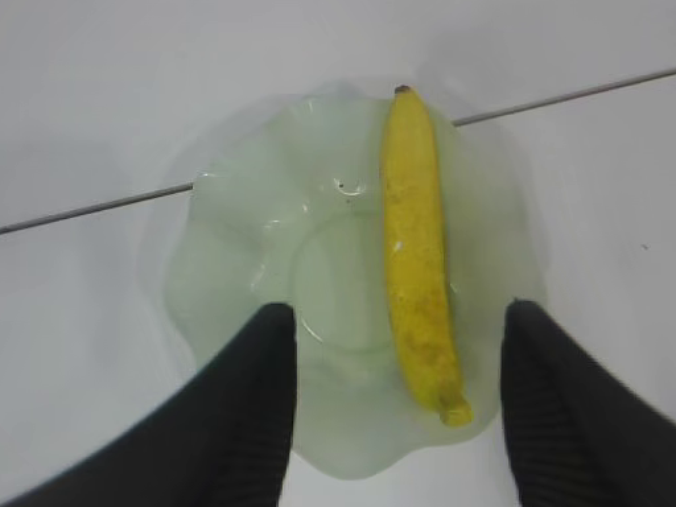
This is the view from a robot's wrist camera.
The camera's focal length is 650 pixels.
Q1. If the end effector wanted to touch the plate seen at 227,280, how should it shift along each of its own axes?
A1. 0.102 metres left, 0.129 metres down, 0.247 metres forward

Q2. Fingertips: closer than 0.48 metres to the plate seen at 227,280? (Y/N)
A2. Y

